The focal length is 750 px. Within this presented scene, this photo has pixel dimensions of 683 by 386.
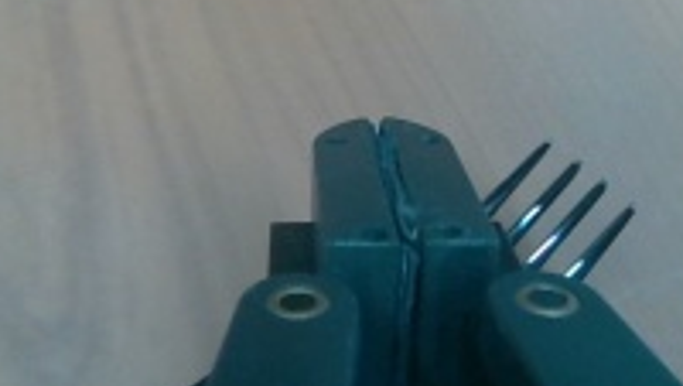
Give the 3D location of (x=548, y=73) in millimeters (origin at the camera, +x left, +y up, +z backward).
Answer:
(-41, 24, -148)

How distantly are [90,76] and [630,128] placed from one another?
0.349 feet

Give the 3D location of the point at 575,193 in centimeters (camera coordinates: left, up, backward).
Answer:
(-4.4, 0.0, -14.2)

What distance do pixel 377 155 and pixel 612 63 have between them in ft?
0.250

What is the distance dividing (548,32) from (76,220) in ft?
0.326

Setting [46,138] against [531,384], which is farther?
[46,138]

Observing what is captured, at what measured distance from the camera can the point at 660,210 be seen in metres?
0.141

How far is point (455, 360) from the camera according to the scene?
0.264 ft

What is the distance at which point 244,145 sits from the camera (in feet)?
0.469

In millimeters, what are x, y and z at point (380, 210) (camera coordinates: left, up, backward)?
(-4, -2, -82)

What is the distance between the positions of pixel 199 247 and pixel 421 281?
2.74 inches

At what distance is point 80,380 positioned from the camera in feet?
0.432

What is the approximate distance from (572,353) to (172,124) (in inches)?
3.87

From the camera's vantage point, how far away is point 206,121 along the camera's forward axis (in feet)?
0.472

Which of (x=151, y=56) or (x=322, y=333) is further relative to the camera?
(x=151, y=56)

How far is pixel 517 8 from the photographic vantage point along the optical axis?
151mm

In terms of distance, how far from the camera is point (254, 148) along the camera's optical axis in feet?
0.469

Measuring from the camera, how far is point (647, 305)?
0.450 feet

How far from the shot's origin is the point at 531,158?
142mm
